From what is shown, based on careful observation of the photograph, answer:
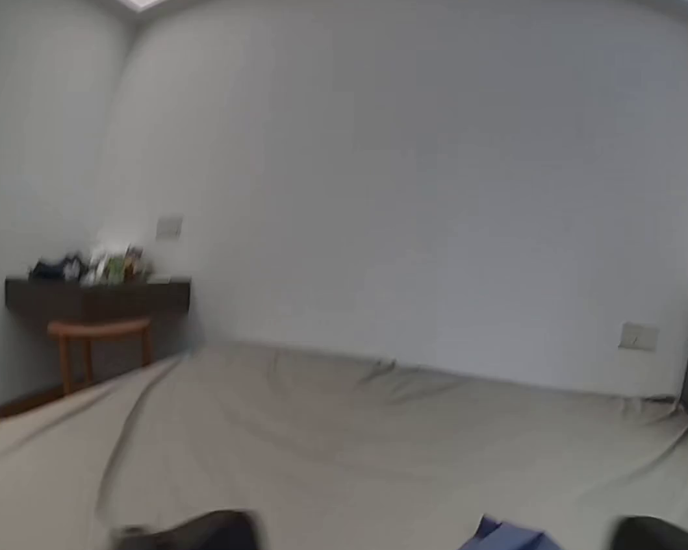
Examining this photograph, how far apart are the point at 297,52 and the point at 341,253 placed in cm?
101.2

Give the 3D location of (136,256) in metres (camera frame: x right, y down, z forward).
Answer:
(-1.064, -0.133, 1.744)

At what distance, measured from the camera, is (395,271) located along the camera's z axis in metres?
1.44

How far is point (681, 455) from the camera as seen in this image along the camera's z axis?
23.56 inches

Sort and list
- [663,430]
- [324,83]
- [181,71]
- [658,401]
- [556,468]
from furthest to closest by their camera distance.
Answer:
[181,71] → [324,83] → [658,401] → [663,430] → [556,468]

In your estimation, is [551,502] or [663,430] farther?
[663,430]

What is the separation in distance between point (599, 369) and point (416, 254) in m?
0.88

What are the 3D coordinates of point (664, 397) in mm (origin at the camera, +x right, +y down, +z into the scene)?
(1302, 466, 1051)

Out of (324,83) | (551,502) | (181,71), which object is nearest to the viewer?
(551,502)

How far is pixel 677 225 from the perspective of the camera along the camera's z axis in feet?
3.51

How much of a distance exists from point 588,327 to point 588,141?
2.503 feet

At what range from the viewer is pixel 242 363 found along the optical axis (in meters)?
1.31

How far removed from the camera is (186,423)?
2.625ft

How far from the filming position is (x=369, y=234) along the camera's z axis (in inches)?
58.25

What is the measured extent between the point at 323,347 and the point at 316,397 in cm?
51.3

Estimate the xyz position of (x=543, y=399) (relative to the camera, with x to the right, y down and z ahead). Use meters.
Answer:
(0.684, 0.422, 1.095)

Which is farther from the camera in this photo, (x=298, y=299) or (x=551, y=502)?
(x=298, y=299)

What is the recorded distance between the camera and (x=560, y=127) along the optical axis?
1242 millimetres

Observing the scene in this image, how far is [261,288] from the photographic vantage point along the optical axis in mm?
1635

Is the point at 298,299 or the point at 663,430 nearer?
the point at 663,430

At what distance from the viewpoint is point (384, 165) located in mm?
1464

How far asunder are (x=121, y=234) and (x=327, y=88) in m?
1.37

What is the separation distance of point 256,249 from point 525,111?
126.0 cm
